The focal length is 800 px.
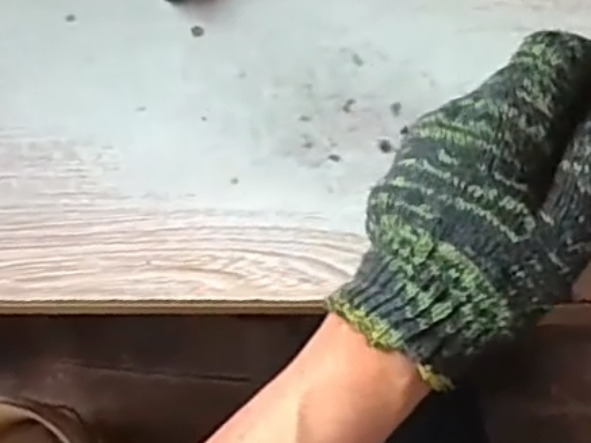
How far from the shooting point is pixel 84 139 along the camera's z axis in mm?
397

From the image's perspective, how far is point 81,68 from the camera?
404mm

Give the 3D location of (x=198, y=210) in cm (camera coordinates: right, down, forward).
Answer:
(-4.6, -0.6, 38.2)

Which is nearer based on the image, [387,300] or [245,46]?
[387,300]

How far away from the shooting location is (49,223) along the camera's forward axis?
15.10 inches

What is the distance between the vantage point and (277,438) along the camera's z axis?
311 millimetres

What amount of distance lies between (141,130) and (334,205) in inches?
4.04

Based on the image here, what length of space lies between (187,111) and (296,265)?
95 millimetres

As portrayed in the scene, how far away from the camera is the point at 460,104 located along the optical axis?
0.311 metres

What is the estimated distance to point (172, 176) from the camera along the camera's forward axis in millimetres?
387

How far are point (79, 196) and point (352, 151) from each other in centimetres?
13.3

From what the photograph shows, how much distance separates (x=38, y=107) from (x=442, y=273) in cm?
22.3

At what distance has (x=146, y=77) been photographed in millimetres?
401

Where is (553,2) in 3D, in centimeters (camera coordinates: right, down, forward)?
(13.4, -11.4, 39.8)

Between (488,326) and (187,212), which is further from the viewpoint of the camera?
(187,212)

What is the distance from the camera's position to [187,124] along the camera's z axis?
393 mm

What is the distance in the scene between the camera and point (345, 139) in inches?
15.29

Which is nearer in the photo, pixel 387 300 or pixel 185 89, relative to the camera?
pixel 387 300

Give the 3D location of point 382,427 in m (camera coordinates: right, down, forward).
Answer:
(0.033, 0.078, 0.303)

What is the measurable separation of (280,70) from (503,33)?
0.380 feet

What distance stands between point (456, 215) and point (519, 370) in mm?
892
